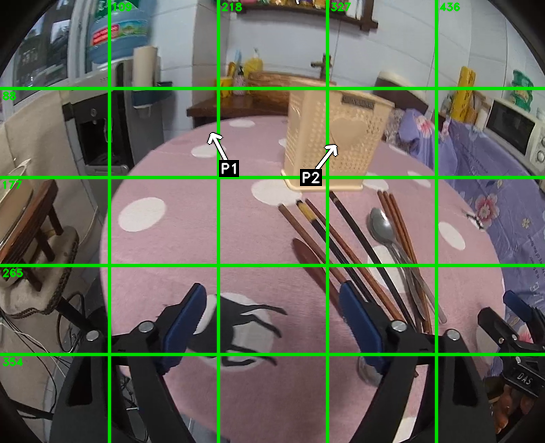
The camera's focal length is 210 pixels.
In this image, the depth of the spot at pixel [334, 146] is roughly 26.0 centimetres.
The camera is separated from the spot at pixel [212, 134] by 45.3 centimetres.
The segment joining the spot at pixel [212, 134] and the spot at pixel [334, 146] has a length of 32.1 centimetres.
